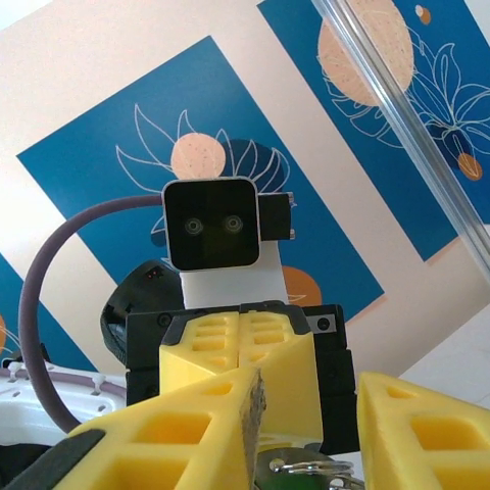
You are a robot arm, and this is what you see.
**Gripper needs to face the tiny silvery key located at [322, 468]. What's the shift across and up/down? Give it in centimetres. Don't use digits.**
zero centimetres right and three centimetres down

